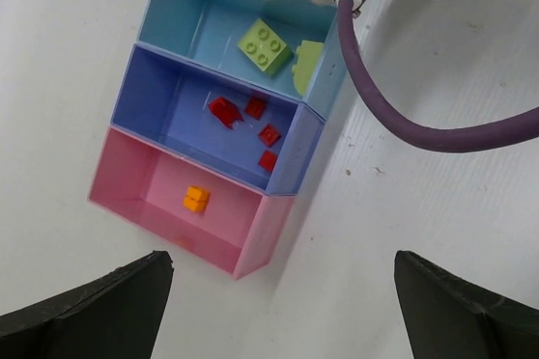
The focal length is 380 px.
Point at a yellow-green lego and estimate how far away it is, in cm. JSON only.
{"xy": [264, 47], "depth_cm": 33.8}
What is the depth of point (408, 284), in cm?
13.3
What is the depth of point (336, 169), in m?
0.348
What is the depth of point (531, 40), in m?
0.296
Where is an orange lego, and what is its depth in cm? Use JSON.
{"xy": [196, 198], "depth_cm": 37.1}
